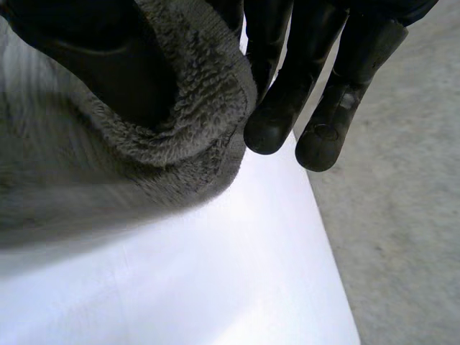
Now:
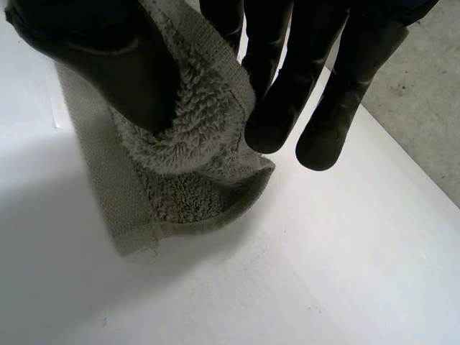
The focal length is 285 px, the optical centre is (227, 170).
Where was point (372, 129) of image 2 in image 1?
[297, 193]
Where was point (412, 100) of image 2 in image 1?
[340, 181]
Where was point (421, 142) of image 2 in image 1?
[334, 215]
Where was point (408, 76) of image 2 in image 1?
[344, 161]
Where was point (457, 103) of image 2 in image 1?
[367, 198]
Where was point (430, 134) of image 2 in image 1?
[341, 212]
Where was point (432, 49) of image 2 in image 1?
[367, 149]
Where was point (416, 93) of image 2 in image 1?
[344, 176]
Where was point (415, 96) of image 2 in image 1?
[342, 178]
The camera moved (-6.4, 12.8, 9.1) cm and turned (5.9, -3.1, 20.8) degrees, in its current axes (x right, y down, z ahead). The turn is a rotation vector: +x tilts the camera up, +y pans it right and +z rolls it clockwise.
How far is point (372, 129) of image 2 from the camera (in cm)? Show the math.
Match in image 1: (297, 193)
Lens distortion: small
Corrected for the turn = (297, 193) rotated by (-5.9, 3.1, -20.8) degrees = (323, 193)
Disparity in y = 193 - 129 = 64 px
Pixels from centre = 193 - 170 = 23 px
Depth = (focal length · move down - pixels from centre · move ahead) / disparity = (285 · 12.8 - 23 · 9.1) / 64 = (3648 - 209.3) / 64 = 3438.7 / 64 = 53.7 cm
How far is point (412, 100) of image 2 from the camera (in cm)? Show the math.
Match in image 1: (340, 181)
Lens distortion: small
Corrected for the turn = (340, 181) rotated by (-5.9, 3.1, -20.8) degrees = (360, 166)
Disparity in y = 166 - 100 = 66 px
Pixels from centre = 166 - 170 = -4 px
Depth = (focal length · move down - pixels from centre · move ahead) / disparity = (285 · 12.8 - (-4) · 9.1) / 66 = (3648 - (-36.4)) / 66 = 3684.4 / 66 = 55.8 cm
